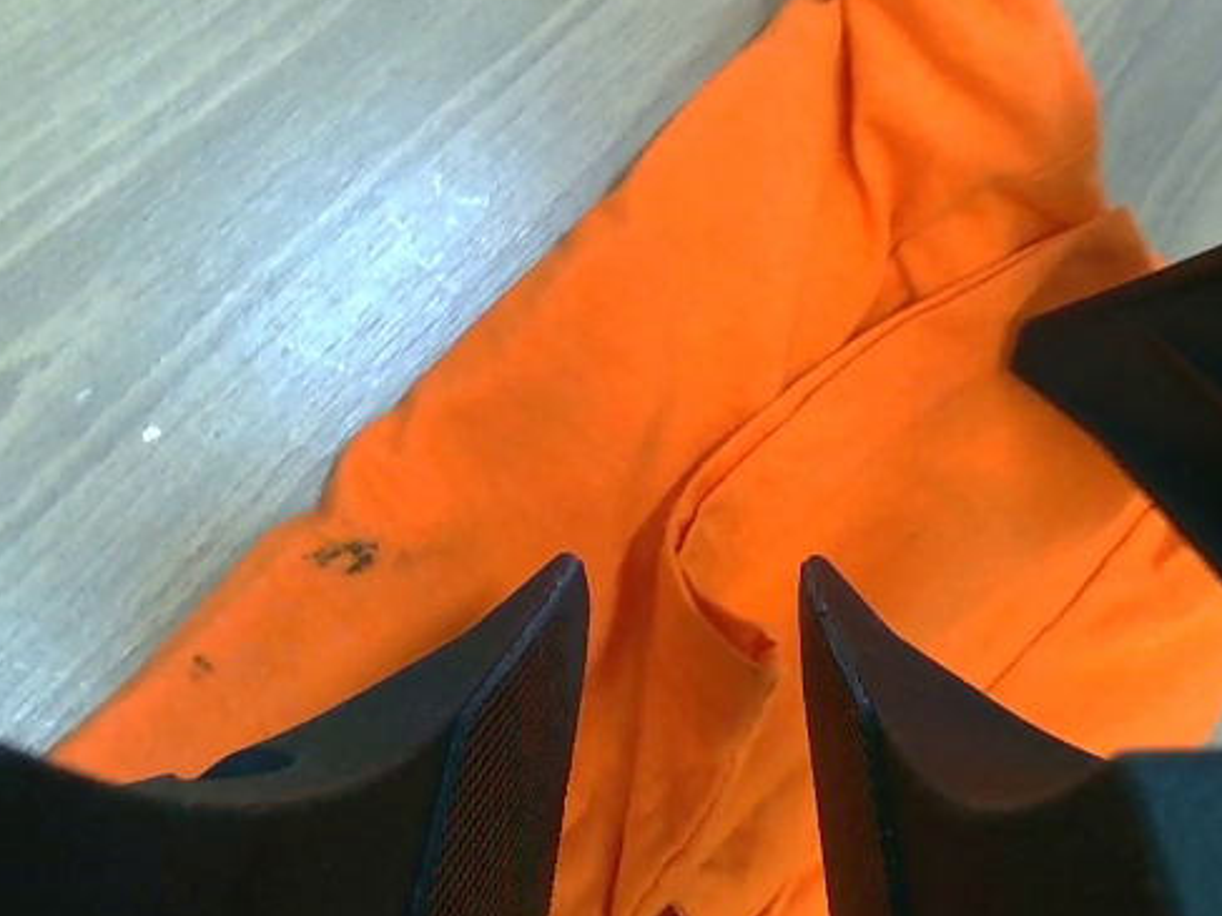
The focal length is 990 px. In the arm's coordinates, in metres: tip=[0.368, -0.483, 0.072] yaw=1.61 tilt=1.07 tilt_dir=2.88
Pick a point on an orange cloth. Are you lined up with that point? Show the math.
Orange cloth: pixel (924, 217)
Where the gripper would land, going straight down: (602, 577)
Gap right in the image ≈ 0.068 m
Gap up in the image ≈ 0.076 m
Image right, in the arm's axes = (cos(yaw), sin(yaw)) = (cos(1.61), sin(1.61)) = (-0.039, 0.999)
Image up, in the arm's axes = (-sin(yaw), cos(yaw)) = (-0.999, -0.039)
Move = gap right · image right + gap up · image up = 0.068 · (-0.039, 0.999) + 0.076 · (-0.999, -0.039) = (-0.079, 0.065) m
Goal = tip + move = (0.368, -0.483) + (-0.079, 0.065) = (0.289, -0.418) m
Length of the move = √((-0.079)² + 0.065²) = 0.102 m
Lined up (within 0.02 m)? 0.102 ≥ 0.02, so no
